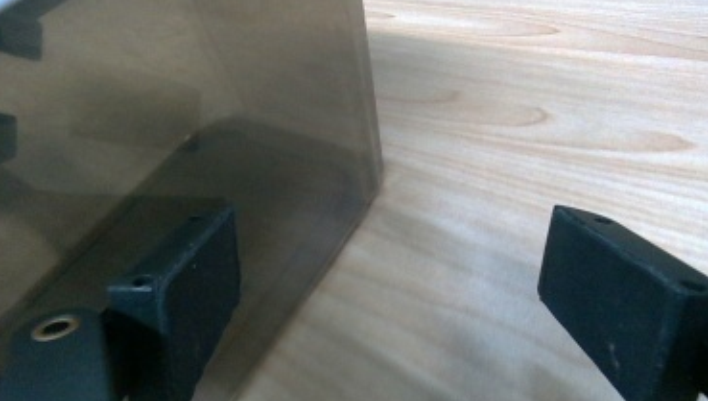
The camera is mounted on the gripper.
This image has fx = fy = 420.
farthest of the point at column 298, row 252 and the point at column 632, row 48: point at column 632, row 48
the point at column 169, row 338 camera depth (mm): 65
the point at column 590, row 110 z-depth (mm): 178
